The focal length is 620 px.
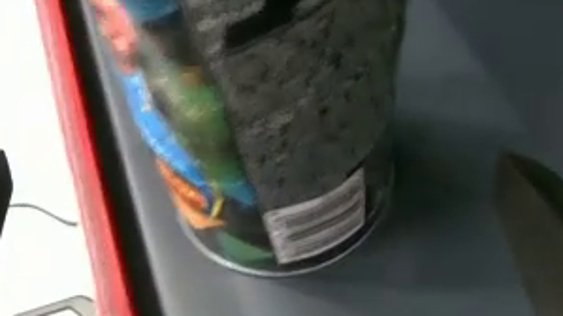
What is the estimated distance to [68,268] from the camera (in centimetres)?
121.5

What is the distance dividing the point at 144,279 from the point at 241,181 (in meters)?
0.087

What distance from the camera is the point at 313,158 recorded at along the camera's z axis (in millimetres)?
127

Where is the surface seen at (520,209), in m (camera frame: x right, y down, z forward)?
(0.042, 0.010, 0.117)

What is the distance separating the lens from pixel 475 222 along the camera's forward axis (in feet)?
0.617

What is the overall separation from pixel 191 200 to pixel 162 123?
0.036 meters

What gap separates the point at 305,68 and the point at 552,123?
12.6cm

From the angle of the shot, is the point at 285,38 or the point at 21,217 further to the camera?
the point at 21,217

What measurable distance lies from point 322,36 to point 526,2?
0.153 meters

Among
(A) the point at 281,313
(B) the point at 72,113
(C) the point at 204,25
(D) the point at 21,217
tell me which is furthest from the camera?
(D) the point at 21,217

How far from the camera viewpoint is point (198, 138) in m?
0.115

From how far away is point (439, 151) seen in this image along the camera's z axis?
0.201 m

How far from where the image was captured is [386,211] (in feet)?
0.628

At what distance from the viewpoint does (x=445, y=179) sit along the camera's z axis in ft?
0.643

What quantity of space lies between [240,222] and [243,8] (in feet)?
0.240

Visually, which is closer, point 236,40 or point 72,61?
point 236,40

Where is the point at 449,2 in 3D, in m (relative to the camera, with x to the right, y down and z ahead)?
(0.059, -0.055, 0.233)

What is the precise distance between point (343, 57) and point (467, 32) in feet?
0.434

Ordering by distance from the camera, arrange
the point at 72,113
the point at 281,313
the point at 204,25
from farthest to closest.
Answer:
the point at 72,113
the point at 281,313
the point at 204,25

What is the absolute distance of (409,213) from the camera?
0.193 metres

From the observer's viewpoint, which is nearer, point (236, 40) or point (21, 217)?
point (236, 40)

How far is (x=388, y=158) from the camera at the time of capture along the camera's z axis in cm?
16.5

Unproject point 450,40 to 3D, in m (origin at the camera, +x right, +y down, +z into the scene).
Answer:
(0.057, -0.040, 0.224)
